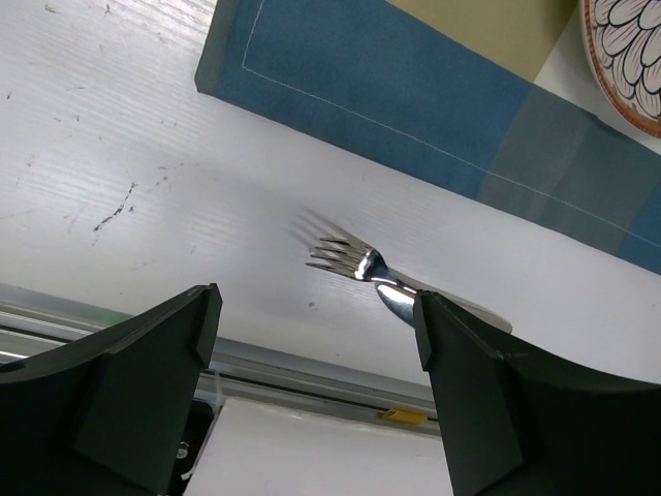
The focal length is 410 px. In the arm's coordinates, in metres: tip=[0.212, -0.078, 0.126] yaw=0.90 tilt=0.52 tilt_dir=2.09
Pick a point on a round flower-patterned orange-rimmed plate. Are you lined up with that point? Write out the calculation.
Round flower-patterned orange-rimmed plate: at (621, 28)
Going straight down, the gripper lands at: (283, 205)
Error right in the picture ≈ 0.203 m
Error up in the picture ≈ 0.103 m
Picture right, in the arm's axes = (cos(yaw), sin(yaw)) = (cos(0.90), sin(0.90)) = (0.622, 0.783)
Picture up, in the arm's axes = (-sin(yaw), cos(yaw)) = (-0.783, 0.622)
Move = error right × picture right + error up × picture up = 0.203 × (0.622, 0.783) + 0.103 × (-0.783, 0.622) = (0.046, 0.223) m
Target = tip + move = (0.212, -0.078) + (0.046, 0.223) = (0.258, 0.145) m
Distance to move = √(0.046² + 0.223²) = 0.228 m
Lined up (within 0.02 m)? 0.228 ≥ 0.02, so no
